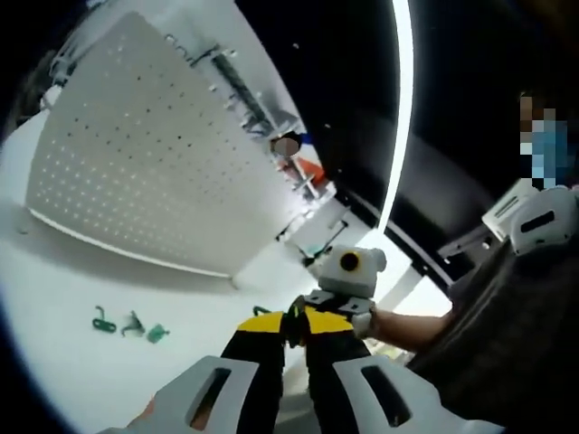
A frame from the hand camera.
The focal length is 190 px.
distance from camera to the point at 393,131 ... 218.9 cm.
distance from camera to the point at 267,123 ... 272.3 cm.
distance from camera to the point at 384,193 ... 378.7 cm.
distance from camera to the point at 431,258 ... 362.8 cm.
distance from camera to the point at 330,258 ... 23.9 cm.
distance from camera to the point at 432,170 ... 210.1 cm.
